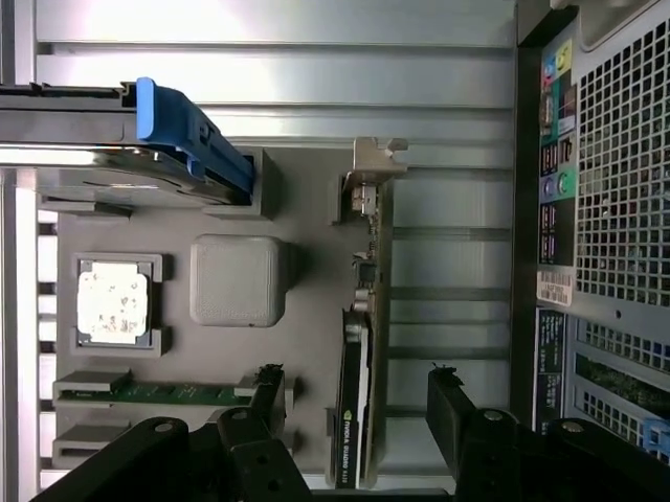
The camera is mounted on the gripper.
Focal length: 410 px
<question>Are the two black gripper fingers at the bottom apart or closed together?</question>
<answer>Apart</answer>
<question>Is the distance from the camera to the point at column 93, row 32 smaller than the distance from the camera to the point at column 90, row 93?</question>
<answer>No</answer>
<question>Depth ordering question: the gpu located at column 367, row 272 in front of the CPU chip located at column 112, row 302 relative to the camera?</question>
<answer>Yes</answer>
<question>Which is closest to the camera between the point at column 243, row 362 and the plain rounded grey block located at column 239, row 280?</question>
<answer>The plain rounded grey block located at column 239, row 280</answer>
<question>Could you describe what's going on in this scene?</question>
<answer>A robot gripper is poised above a grey tray holding various computer parts in fitted slots. The tray sits on a ribbed metallic surface, and a computer case with a perforated metal panel and colourful ports stands on the right.</answer>
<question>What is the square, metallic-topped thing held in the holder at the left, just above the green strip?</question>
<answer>A computer processor</answer>
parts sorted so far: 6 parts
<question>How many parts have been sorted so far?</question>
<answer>6 parts</answer>
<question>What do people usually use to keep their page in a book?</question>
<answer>A bookmark</answer>
